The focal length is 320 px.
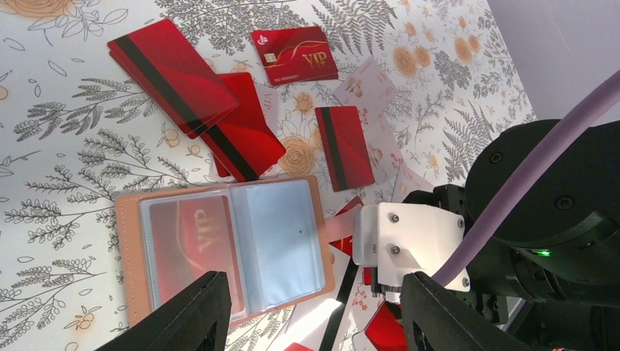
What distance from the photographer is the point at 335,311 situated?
0.28 m

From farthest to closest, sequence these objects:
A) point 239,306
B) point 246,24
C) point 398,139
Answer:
point 398,139 → point 246,24 → point 239,306

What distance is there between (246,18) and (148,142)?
149 millimetres

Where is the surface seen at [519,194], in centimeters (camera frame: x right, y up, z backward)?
(7.8, -0.7, -11.8)

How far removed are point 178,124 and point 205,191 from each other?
2.16 inches

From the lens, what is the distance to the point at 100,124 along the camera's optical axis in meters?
0.21

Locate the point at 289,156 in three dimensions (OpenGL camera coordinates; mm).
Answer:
(-20, 16, -288)

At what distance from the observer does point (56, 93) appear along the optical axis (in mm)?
206

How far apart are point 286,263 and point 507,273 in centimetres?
15.3

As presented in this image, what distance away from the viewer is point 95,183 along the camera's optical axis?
0.679 ft

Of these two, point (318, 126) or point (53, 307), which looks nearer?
point (53, 307)

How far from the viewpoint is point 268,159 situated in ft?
0.89

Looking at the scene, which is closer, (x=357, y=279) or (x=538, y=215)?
(x=538, y=215)

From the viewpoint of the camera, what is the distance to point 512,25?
58.5cm

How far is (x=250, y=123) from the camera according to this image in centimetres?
27.0

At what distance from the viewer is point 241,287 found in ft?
0.76

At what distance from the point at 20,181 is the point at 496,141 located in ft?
0.88

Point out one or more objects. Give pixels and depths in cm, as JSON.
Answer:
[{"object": "open card holder", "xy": [128, 249], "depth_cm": 20.4}]
